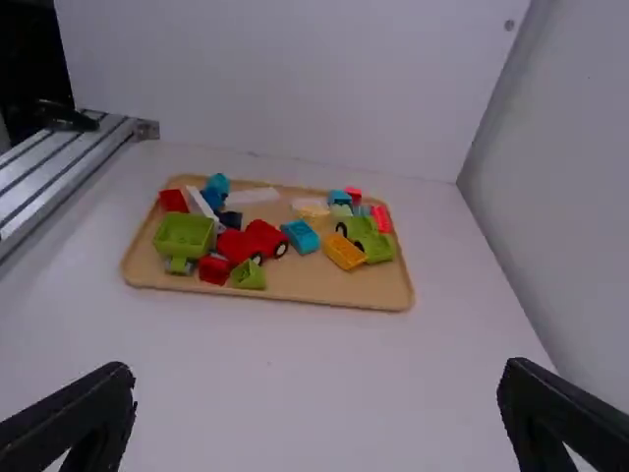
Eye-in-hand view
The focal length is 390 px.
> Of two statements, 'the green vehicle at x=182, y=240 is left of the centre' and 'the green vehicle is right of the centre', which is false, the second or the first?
the second
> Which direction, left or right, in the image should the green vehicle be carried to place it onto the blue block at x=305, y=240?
right
